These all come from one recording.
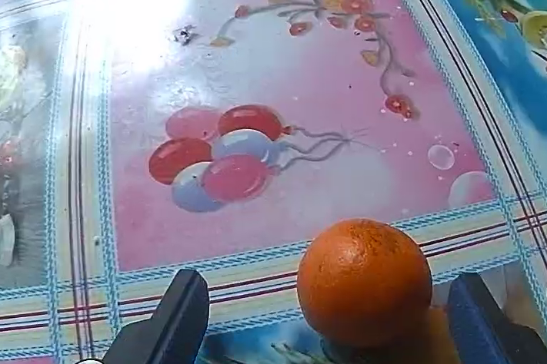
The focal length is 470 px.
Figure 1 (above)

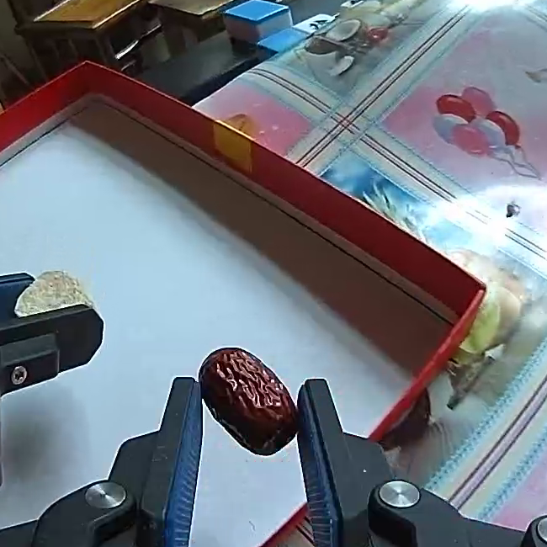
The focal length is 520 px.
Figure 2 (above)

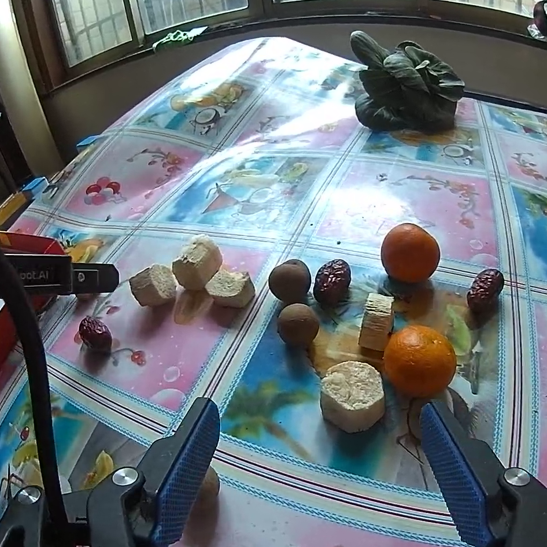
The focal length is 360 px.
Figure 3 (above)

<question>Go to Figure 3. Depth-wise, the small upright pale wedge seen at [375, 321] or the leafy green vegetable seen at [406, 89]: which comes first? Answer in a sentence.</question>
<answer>Of the small upright pale wedge seen at [375, 321] and the leafy green vegetable seen at [406, 89], the shallower in depth is the small upright pale wedge.</answer>
